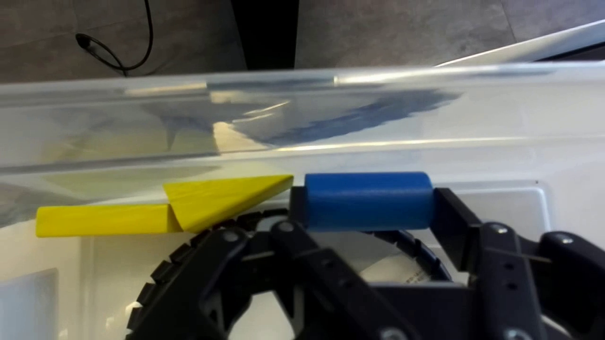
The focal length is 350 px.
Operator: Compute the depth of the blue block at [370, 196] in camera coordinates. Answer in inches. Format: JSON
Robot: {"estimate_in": 6.1}
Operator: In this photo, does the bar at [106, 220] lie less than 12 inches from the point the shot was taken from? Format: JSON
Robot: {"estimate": true}
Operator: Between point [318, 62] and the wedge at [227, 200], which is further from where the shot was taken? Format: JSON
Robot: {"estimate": "point [318, 62]"}
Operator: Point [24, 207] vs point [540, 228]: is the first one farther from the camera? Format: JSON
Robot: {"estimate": false}
